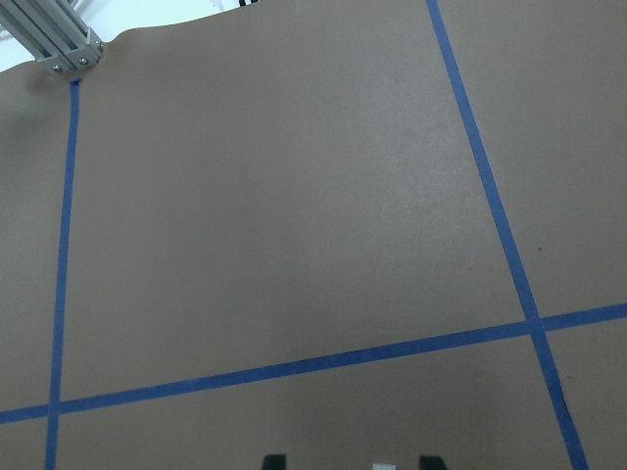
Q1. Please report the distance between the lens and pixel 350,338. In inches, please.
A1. About 14.0 inches from the camera.

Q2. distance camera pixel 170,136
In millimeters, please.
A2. Approximately 463 millimeters.

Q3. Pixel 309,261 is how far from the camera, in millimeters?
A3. Roughly 386 millimeters from the viewpoint.

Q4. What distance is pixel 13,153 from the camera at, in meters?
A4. Close to 0.498 meters.

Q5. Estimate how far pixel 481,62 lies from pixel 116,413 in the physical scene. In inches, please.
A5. About 17.6 inches.

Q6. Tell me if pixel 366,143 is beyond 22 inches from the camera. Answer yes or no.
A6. No

